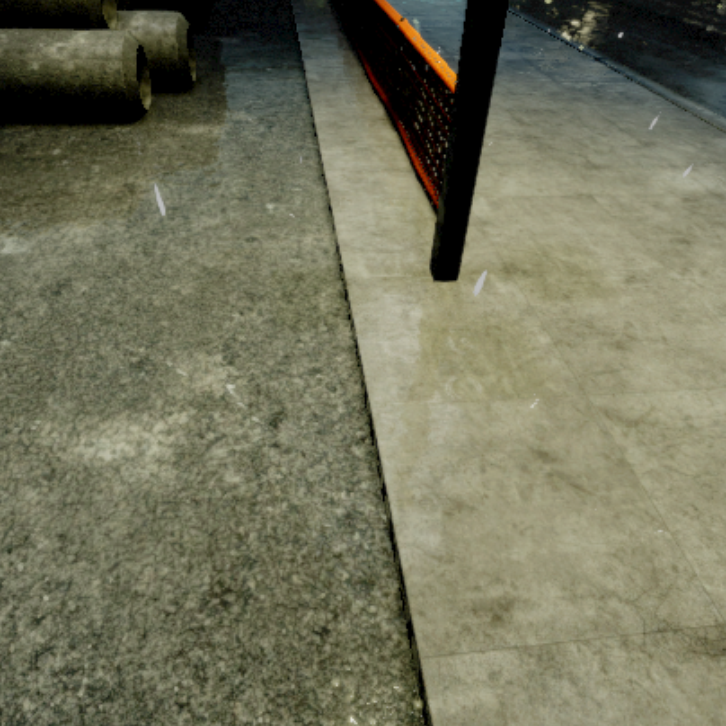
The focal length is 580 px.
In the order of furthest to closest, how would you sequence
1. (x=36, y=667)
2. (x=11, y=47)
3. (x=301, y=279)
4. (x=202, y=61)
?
(x=202, y=61), (x=11, y=47), (x=301, y=279), (x=36, y=667)

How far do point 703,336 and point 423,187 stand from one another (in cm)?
261

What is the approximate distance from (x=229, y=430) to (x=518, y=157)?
4.46 m

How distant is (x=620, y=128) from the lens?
22.3ft

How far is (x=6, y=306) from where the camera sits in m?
3.91

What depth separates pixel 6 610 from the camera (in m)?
2.50

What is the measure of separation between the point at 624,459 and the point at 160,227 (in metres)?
3.89

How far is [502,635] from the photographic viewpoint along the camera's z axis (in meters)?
2.42

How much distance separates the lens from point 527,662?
235 centimetres

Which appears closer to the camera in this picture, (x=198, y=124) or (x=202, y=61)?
(x=198, y=124)

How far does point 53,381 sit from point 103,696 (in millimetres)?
1815

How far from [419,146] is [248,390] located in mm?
3296

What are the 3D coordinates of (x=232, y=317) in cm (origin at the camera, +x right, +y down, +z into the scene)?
(-91, -34, 397)

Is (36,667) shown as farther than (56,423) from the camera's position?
No

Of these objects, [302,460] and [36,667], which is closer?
[36,667]

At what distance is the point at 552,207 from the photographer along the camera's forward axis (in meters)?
5.14

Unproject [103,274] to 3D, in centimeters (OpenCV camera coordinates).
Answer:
(-198, -69, 425)

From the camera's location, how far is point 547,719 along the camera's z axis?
7.30 feet

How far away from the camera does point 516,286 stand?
4.17m

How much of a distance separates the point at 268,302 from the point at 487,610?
8.06 feet

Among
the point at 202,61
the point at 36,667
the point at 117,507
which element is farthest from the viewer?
the point at 202,61

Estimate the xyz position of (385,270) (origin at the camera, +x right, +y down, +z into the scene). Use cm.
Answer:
(16, -71, 423)

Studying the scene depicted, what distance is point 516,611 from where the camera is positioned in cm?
249
